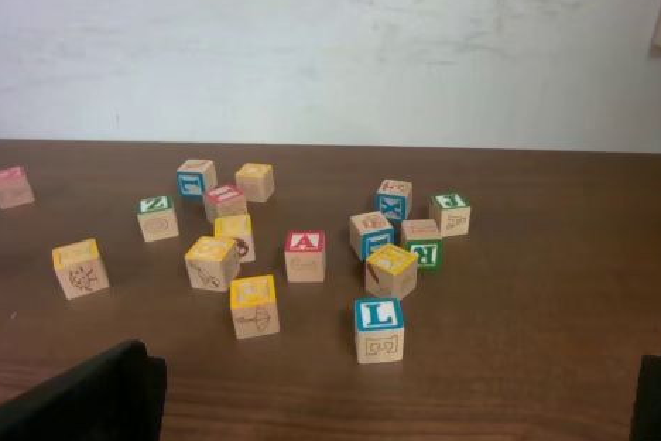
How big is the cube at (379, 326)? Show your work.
Actual size ~ 4.2 cm
Edges: (379, 298), (379, 362)
Size in pixels = 362 - 298 = 64 px
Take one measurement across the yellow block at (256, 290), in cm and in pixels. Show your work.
Actual size ~ 3.1 cm
Edges: (230, 295), (275, 288)
Size in pixels = sqrt((275 - 230)**2 + (295 - 288)**2) = 46 px
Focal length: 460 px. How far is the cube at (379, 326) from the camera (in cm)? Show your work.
Depth = focal length * actual size / size in pixels = 460 * 4.2 / 64 = 30.2 cm
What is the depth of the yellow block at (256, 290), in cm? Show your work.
Depth = focal length * actual size / size in pixels = 460 * 3.1 / 46 = 31.0 cm
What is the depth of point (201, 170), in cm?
49.5
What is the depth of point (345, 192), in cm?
51.7
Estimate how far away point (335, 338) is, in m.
0.33
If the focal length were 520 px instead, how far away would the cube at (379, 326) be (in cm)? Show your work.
Depth = focal length * actual size / size in pixels = 520 * 4.2 / 64 = 34.1 cm
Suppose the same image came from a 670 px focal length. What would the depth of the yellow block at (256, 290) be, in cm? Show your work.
Depth = focal length * actual size / size in pixels = 670 * 3.1 / 46 = 45.2 cm
